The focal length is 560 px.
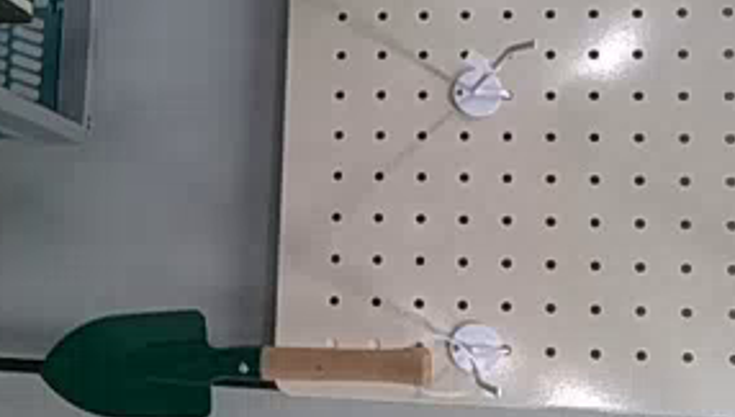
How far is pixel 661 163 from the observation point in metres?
0.397

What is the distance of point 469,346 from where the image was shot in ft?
1.236

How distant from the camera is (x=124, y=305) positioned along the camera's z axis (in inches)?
16.09

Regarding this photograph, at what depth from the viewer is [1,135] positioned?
30.6cm

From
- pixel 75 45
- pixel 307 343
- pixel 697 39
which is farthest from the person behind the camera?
pixel 697 39

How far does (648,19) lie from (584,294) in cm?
19.5

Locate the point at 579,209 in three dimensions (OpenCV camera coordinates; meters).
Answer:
(0.141, 0.001, 0.393)

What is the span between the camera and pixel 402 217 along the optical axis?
39.0 cm

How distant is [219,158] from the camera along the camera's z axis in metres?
0.422

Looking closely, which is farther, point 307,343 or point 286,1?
point 286,1

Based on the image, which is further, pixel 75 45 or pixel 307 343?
pixel 307 343

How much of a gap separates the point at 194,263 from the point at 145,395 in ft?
0.445

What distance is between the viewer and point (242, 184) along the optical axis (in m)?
0.420

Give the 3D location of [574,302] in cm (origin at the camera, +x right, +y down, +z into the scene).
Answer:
(13.6, 6.3, 38.6)

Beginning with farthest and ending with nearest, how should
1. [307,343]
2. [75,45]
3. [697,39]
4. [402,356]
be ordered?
[697,39], [307,343], [75,45], [402,356]

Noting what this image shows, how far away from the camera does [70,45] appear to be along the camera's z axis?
31.6 cm

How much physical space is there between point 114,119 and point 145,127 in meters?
0.027

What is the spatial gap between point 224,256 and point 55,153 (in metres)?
0.164

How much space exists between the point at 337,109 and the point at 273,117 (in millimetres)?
58

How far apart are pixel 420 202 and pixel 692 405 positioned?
0.717ft

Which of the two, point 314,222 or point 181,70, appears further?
point 181,70

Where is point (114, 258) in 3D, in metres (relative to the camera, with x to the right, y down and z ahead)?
(-0.197, 0.039, 0.413)

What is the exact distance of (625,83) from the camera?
1.322 ft
